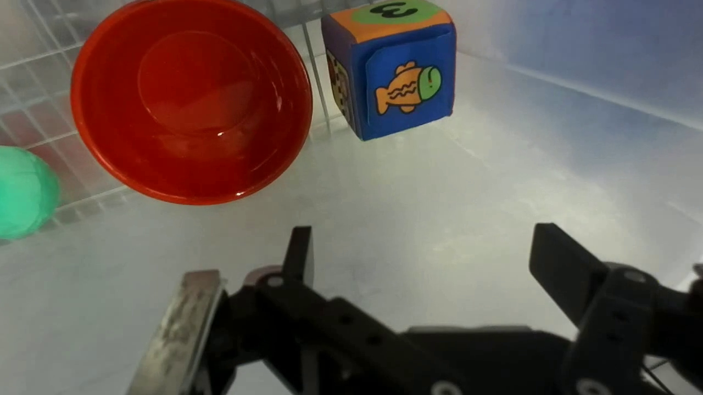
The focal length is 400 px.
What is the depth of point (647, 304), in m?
0.098
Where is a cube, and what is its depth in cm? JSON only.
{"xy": [406, 82], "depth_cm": 27.2}
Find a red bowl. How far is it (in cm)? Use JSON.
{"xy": [192, 104], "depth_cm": 32.9}
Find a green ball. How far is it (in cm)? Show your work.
Location: (24, 192)
Edges: (30, 152), (30, 233)
Apparent span = 233 - 152 = 81 px
Real span ≈ 6.1 cm
Distance = focal length × real span / apparent span = 400 × 6.1 / 81 = 30.1 cm
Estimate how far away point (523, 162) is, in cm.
46.3
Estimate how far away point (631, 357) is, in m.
0.077
